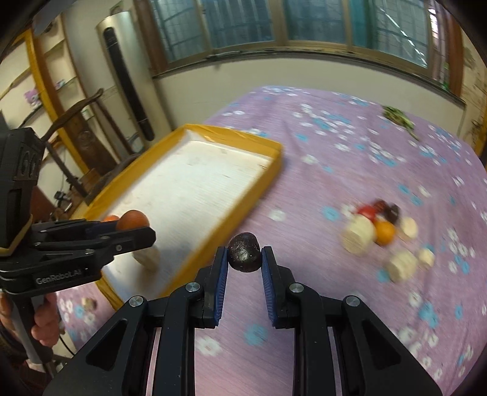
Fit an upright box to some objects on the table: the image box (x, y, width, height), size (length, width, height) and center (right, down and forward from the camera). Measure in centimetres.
1. orange fruit: [374, 221, 22, 25], [2.6, 2.2, 2.9], [16.1, 4.3, 17.1] cm

